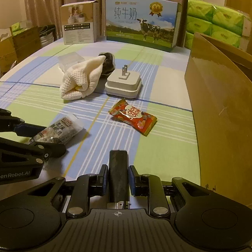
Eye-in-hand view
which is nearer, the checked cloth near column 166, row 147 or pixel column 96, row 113 That would be the checked cloth near column 166, row 147.
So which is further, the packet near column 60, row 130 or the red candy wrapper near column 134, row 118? The red candy wrapper is the more distant one.
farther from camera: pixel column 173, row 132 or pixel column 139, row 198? Pixel column 173, row 132 is more distant.
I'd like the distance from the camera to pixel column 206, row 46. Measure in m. Looks like 0.183 meters.
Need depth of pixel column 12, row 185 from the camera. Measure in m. Estimated at 0.139 meters.
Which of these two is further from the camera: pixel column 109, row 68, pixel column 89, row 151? It's pixel column 109, row 68.
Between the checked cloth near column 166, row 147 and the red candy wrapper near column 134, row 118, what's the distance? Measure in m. Best guess: 0.064 meters.
